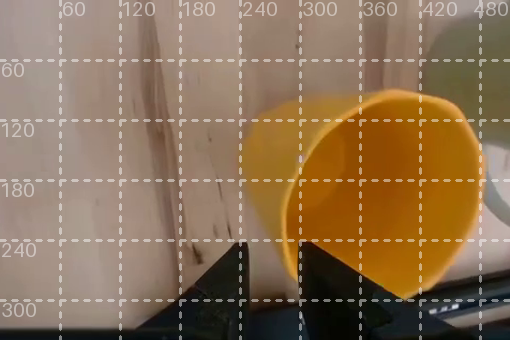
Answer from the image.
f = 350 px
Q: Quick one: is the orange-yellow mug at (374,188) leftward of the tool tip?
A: no
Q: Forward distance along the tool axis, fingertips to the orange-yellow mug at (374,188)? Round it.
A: 9 centimetres
